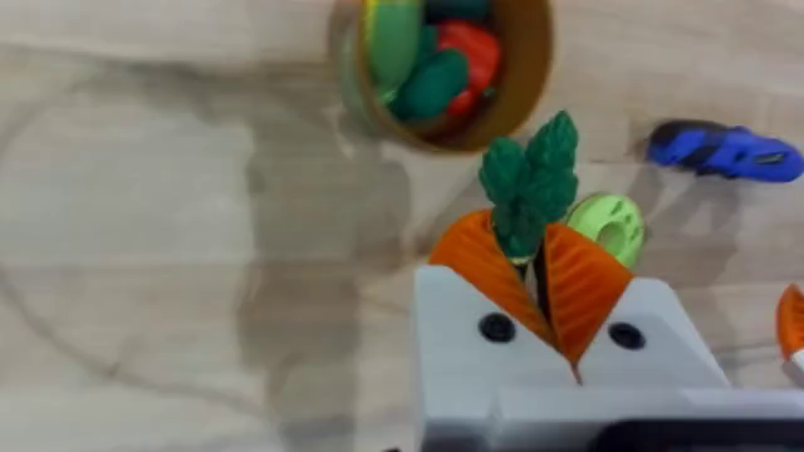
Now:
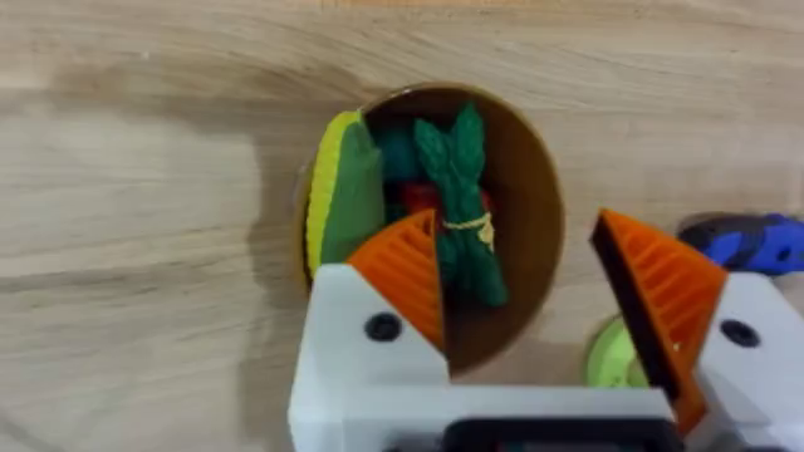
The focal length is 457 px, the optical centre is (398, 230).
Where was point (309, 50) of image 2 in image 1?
out of view
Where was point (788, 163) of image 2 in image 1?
[757, 87]
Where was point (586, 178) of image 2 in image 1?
[577, 69]
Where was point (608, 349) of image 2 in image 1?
[584, 214]
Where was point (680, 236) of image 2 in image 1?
[654, 133]
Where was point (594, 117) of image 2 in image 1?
[589, 18]
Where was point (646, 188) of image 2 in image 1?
[628, 87]
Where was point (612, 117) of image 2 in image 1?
[604, 20]
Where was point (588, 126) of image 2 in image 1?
[583, 25]
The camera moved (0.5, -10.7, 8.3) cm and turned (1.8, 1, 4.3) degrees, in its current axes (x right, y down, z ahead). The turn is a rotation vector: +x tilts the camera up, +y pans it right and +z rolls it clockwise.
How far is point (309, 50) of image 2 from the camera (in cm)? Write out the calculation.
In image 1: out of view, so can't triangulate
Depth ≈ 26.0 cm
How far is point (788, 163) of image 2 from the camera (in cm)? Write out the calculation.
In image 1: (757, 87)
Lens distortion: small
Corrected for the turn = (757, 87) rotated by (-1.8, -1, -4.3) degrees = (730, 79)
Shift in y = 79 - 163 = -84 px
Pixels from centre = 79 - 230 = -151 px
Depth = (focal length · move down - pixels from centre · move ahead) / shift = (457 · (-10.7) - (-151) · 8.3) / (-84) = (-4889.9 - (-1253.3)) / (-84) = -3636.6 / (-84) = 43.3 cm
